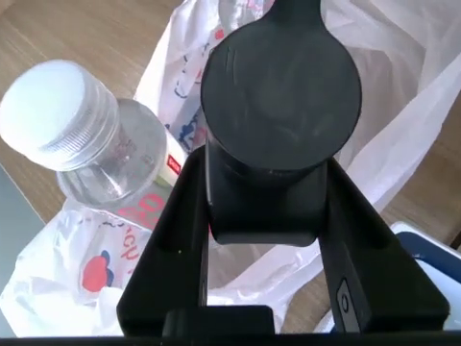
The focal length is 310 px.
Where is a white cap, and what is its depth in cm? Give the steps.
Position in the image: (57, 114)
Opposite edges: (25, 155), (91, 74)
Apparent span = √((91 − 25)² + (155 − 74)²) = 104 px
Actual span ≈ 3.8 cm
Distance = focal length × actual span / apparent span = 310 × 3.8 / 104 = 11.3 cm
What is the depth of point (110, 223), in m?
0.258
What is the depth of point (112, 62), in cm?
38.8
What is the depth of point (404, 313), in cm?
6.5
